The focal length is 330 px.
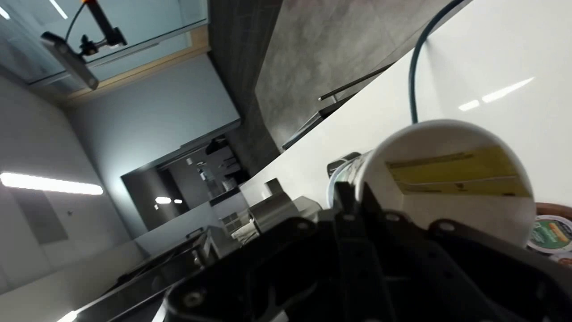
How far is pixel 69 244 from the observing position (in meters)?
2.83

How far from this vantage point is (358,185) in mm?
150

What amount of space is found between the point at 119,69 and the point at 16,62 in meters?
1.18

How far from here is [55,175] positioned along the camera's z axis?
3.27 m

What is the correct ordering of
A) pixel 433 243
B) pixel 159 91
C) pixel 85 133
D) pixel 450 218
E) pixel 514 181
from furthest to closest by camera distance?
pixel 159 91
pixel 85 133
pixel 450 218
pixel 514 181
pixel 433 243

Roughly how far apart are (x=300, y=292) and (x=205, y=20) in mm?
4781

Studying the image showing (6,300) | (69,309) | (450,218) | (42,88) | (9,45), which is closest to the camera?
(450,218)

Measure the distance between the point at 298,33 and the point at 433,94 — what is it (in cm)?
229.5

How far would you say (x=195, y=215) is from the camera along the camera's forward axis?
4201 mm

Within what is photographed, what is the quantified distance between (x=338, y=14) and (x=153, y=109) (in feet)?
11.51

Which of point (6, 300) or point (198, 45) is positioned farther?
point (198, 45)

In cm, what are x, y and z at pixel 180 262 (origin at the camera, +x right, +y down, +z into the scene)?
(-72.9, 67.8, 221.9)

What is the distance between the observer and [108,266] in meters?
2.98

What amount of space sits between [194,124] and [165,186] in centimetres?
138.7

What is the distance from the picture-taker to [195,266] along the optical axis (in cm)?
220.7

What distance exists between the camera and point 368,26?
1.86m

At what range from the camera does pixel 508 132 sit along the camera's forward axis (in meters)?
0.40

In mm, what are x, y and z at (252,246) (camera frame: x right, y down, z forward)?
(-12, 28, 107)

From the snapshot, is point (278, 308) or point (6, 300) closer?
point (278, 308)

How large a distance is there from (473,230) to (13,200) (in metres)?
3.18

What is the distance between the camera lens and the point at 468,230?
0.12 metres

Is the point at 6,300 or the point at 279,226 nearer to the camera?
the point at 279,226

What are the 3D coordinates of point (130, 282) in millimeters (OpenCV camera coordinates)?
(-1013, 773, 2107)
